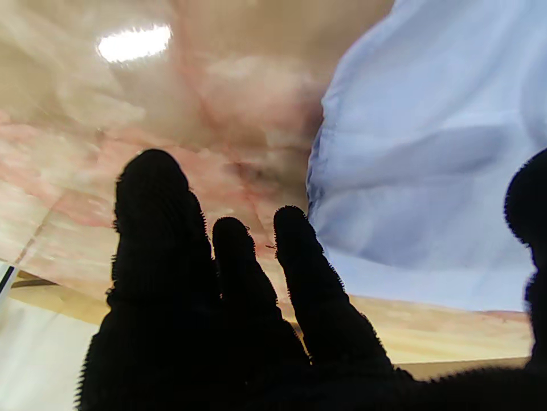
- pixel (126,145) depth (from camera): 153mm
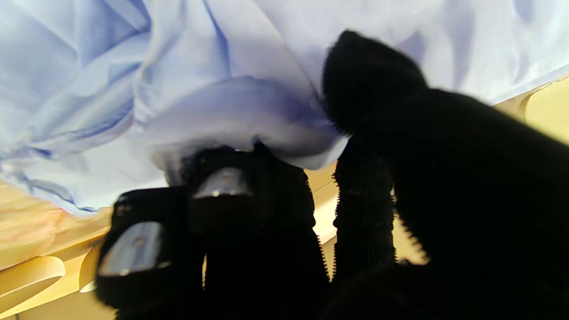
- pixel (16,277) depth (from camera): 331mm
